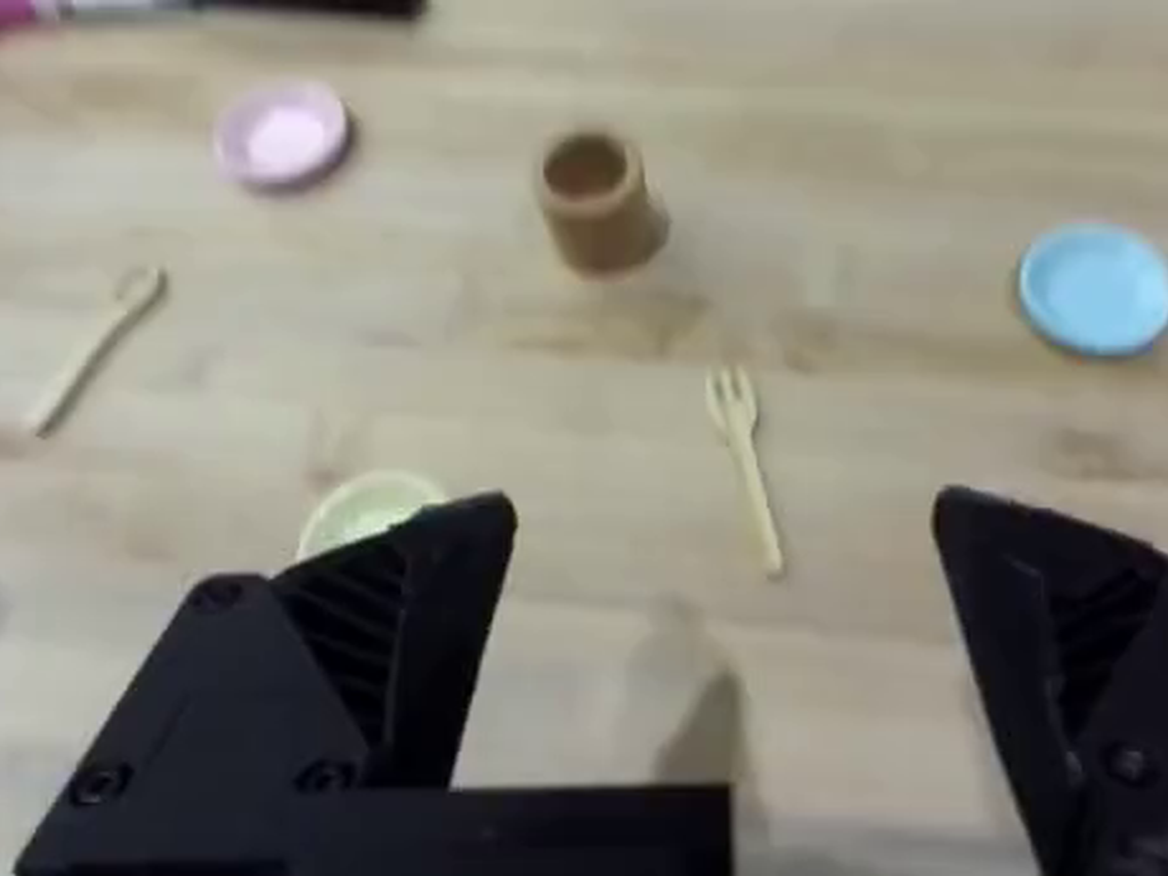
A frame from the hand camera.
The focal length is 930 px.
<question>With the gripper opened to 0.12 m, will the tan wooden container fit between the fingers?</question>
<answer>Yes.</answer>
<question>With the gripper opened to 0.17 m, will the pink plate fit between the fingers?</question>
<answer>Yes.</answer>
<question>How far from the camera would you say the wooden fork is (m)? Round it. Just the number.</question>
<answer>0.46</answer>
<question>What depth would a depth sensor at the camera report for the small wooden spoon (m)? Round it. Just the number.</question>
<answer>0.51</answer>
